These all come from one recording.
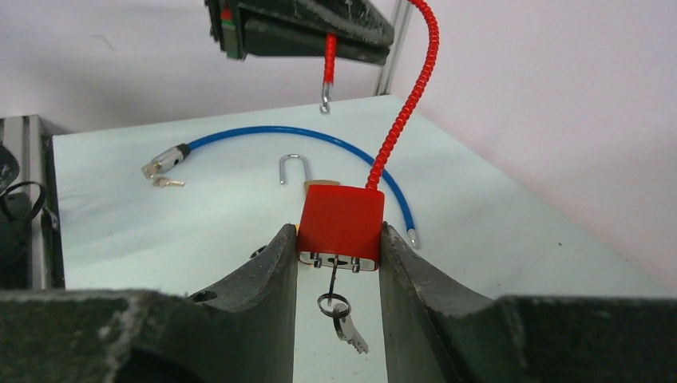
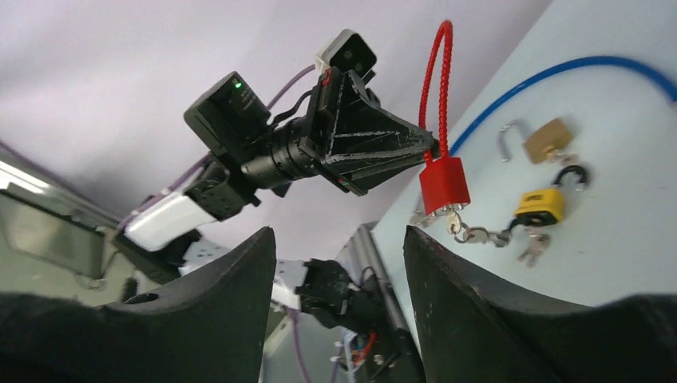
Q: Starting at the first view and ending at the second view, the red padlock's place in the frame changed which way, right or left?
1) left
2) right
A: 2)
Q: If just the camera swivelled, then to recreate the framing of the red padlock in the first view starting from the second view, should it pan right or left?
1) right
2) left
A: 1)
